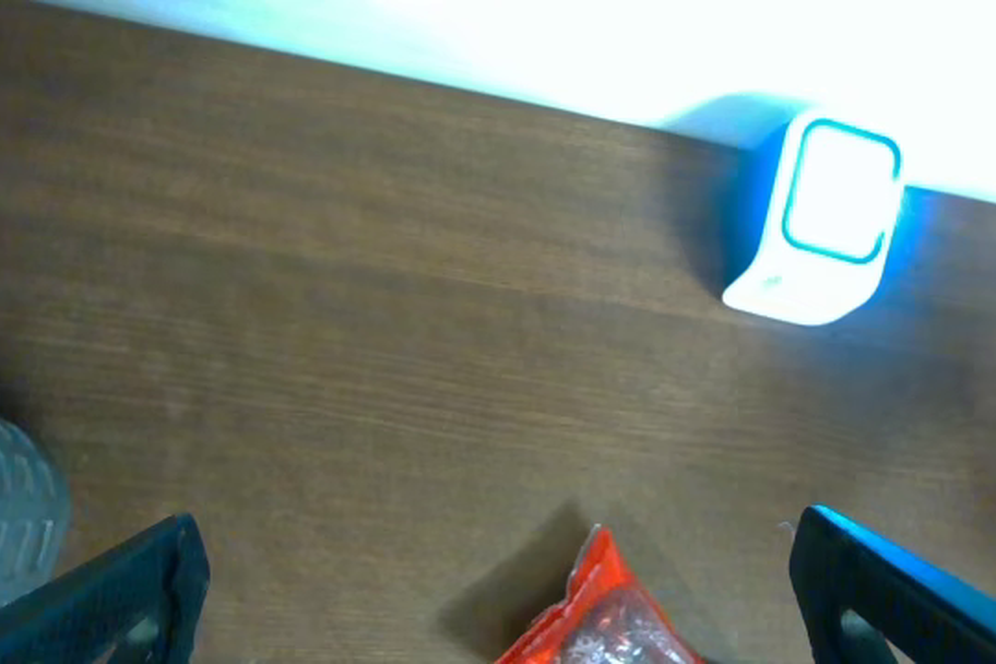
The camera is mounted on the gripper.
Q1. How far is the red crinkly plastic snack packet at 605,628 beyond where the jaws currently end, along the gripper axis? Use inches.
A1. 6.0 in

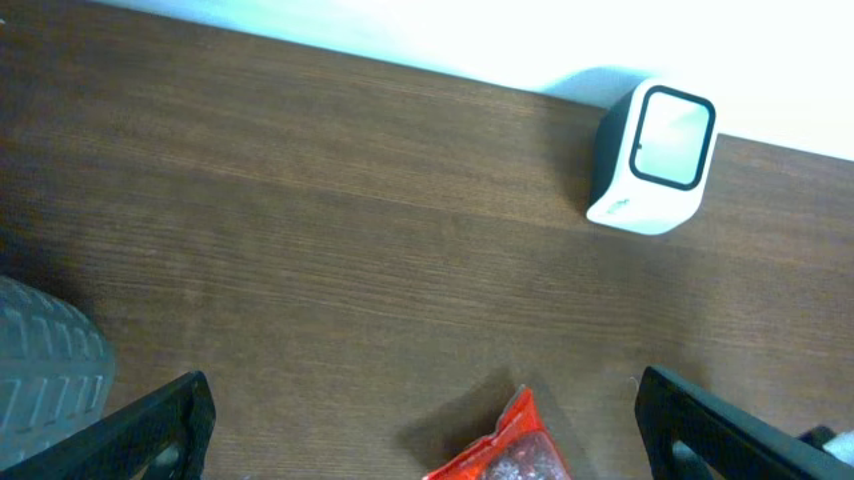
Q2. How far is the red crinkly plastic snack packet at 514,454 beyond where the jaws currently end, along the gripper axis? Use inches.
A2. 6.1 in

